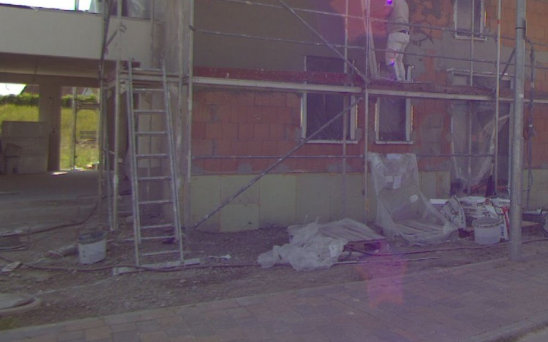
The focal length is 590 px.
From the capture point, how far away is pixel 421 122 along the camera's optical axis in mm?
10282

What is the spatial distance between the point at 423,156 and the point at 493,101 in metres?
1.61

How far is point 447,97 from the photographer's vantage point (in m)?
10.4

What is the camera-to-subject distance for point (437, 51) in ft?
33.7

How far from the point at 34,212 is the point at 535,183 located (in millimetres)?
9099

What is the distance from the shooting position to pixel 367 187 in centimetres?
999

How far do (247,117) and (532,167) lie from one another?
6062 millimetres

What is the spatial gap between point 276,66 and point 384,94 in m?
2.57

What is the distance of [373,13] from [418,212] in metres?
3.06

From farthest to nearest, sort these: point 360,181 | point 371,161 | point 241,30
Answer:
point 360,181 > point 371,161 > point 241,30

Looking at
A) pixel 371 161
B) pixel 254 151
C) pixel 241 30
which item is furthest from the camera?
pixel 254 151

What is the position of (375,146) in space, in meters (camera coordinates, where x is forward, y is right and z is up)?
(9.99, 1.75, 0.40)

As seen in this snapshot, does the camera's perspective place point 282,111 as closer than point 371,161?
No

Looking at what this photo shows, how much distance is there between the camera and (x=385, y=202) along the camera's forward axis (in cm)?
1010

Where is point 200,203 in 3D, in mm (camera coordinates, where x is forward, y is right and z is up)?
(9106, -1037, -448)

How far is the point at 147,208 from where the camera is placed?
10.6 meters

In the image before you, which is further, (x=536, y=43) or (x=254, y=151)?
(x=536, y=43)

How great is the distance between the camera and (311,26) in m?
8.29

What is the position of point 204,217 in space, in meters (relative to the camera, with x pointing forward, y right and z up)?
(9.10, -0.97, -0.64)

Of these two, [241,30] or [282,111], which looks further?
[282,111]

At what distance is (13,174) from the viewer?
45.9 ft

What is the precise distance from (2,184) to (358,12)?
7328mm

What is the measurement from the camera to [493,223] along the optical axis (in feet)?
24.8
